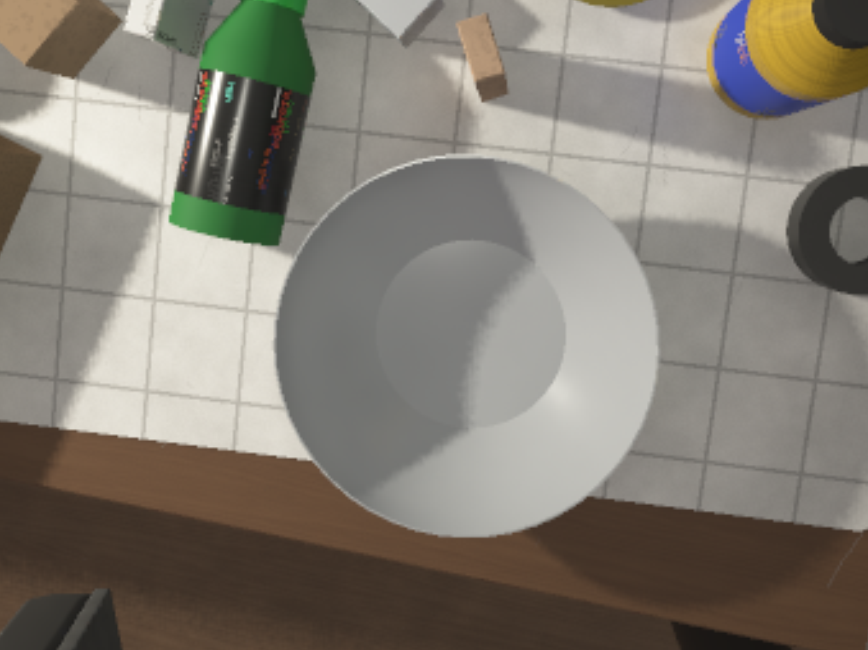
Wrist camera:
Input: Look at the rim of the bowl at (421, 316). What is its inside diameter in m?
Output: about 0.17m
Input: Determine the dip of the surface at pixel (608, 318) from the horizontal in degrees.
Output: about 47°
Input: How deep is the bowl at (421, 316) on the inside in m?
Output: about 0.05m
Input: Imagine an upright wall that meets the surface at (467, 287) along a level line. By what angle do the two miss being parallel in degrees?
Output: about 90°
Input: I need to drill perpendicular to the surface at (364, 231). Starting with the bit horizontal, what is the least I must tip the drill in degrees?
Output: about 41°
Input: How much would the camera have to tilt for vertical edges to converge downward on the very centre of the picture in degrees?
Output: about 10°
